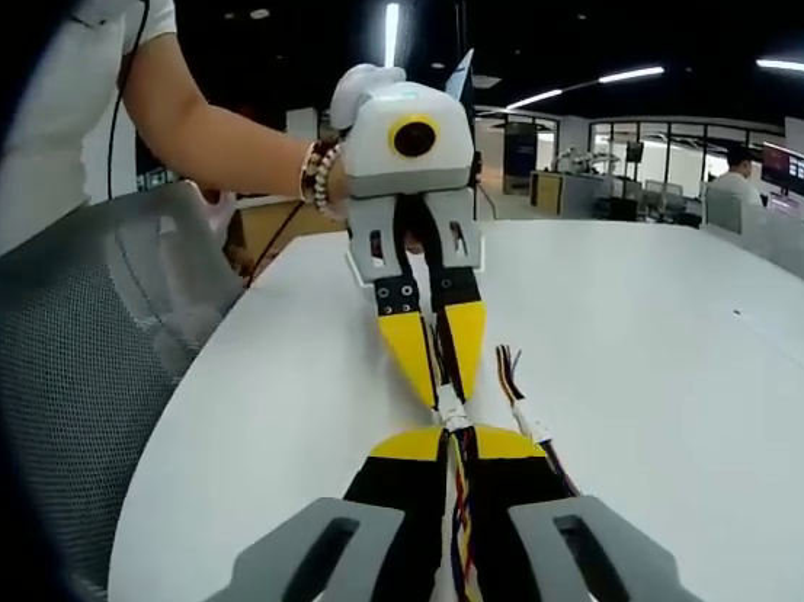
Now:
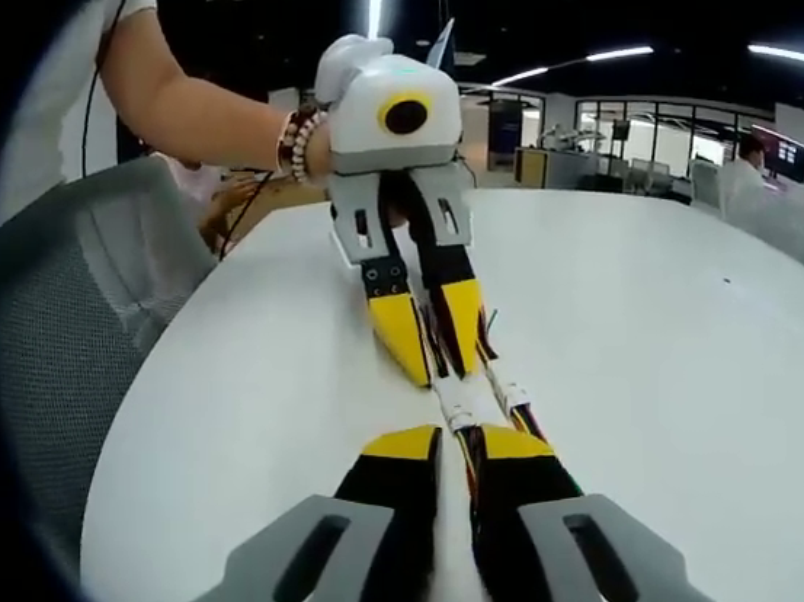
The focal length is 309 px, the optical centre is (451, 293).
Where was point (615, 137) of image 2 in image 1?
[629, 159]
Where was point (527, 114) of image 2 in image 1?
[541, 136]
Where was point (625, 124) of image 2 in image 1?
[639, 145]
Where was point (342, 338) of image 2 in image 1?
[375, 369]
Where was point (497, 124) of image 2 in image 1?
[513, 147]
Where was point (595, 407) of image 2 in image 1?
[606, 434]
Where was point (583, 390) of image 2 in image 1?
[596, 419]
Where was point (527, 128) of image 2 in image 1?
[541, 151]
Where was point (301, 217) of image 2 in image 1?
[323, 244]
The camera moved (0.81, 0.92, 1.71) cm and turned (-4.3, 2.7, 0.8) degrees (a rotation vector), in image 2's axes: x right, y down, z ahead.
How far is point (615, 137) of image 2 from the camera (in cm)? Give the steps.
Match in image 1: (629, 159)
Lens distortion: too large to triangulate
Depth by eye ≈ 397.5 cm
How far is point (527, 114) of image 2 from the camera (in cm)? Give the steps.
Match in image 1: (541, 136)
Lens distortion: too large to triangulate
Depth by eye ≈ 538.0 cm
